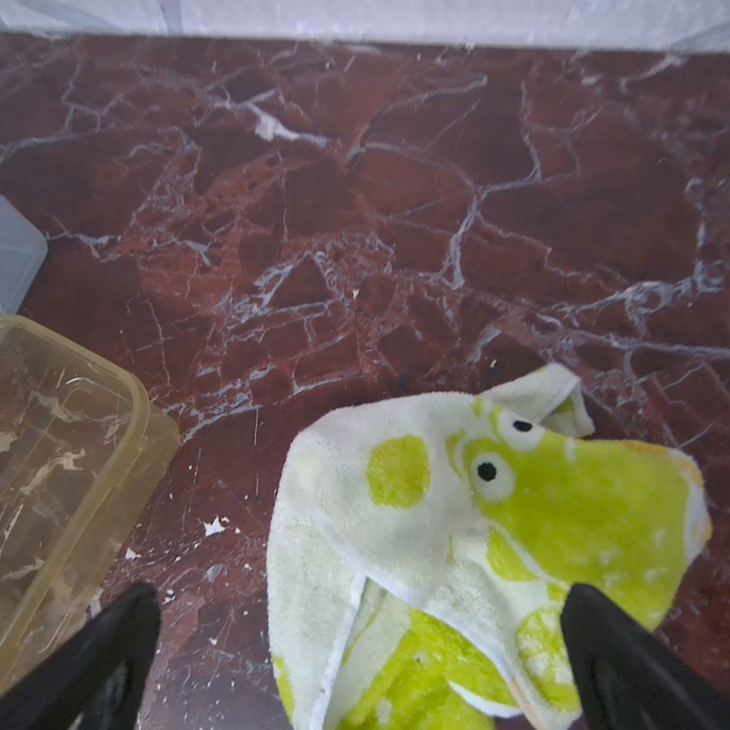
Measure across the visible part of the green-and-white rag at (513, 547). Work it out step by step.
True size: about 20.2 cm
Endpoints: (268, 547), (701, 547)
Apparent size = 701 - 268 = 433 px
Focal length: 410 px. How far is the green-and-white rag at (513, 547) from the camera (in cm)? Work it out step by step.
Distance from the camera = focal length * true size / apparent size = 410 * 20.2 / 433 = 19.1 cm
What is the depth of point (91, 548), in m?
0.23
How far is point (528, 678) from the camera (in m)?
0.18
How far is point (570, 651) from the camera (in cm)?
9.3
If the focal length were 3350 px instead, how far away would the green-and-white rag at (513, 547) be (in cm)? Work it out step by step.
Distance from the camera = focal length * true size / apparent size = 3350 * 20.2 / 433 = 156.3 cm
